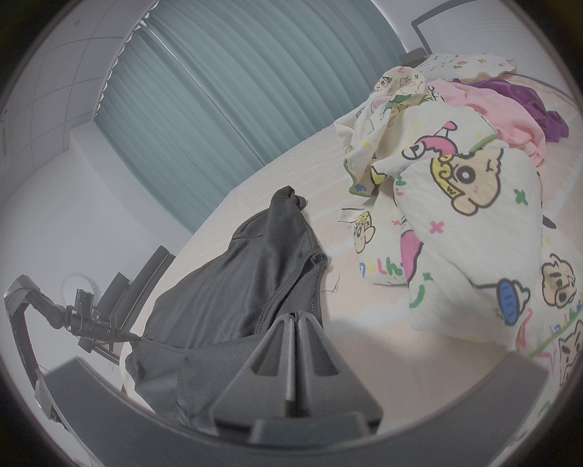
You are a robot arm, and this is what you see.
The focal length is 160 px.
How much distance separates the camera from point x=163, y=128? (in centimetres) 125.4 centimetres.
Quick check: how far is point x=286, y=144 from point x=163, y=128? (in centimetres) 143.4 centimetres.
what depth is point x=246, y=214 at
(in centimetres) 46.1 centimetres.
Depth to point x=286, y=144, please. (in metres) 1.365 metres.
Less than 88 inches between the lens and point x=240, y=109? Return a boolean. True
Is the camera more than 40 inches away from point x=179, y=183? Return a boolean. True
